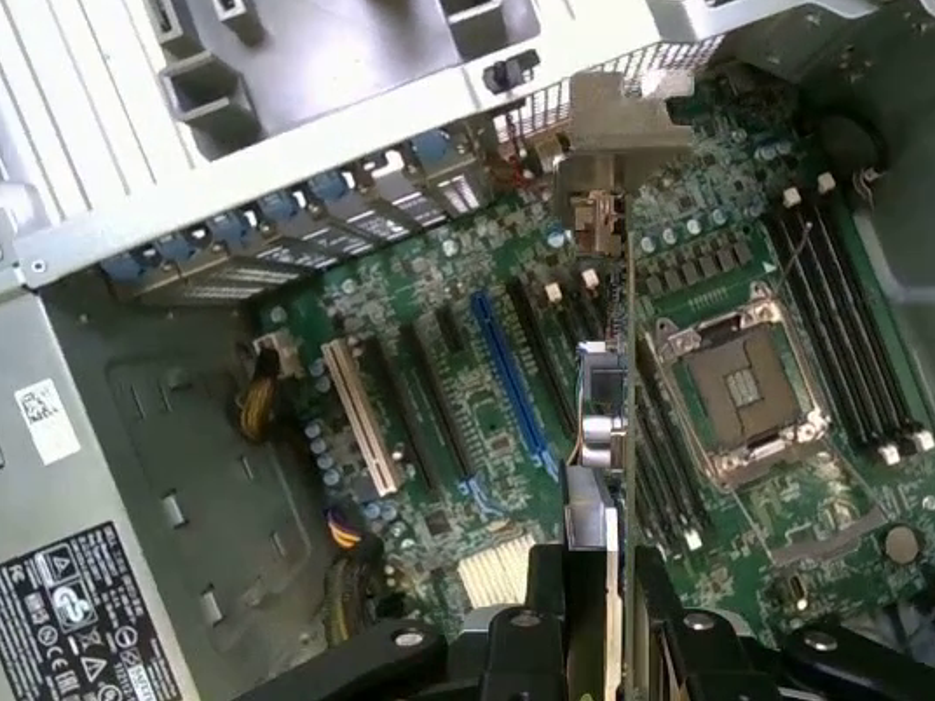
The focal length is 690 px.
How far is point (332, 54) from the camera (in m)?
0.39
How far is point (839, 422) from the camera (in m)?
0.38
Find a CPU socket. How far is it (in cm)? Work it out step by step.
Location: (735, 370)
Endpoints: (715, 318), (773, 464)
Size in pixels = sqrt((773 - 715)^2 + (464 - 318)^2) = 157 px
Real size: about 8.4 cm
Distance from the camera = focal length * real size / size in pixels = 690 * 8.4 / 157 = 36.9 cm
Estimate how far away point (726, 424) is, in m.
0.37
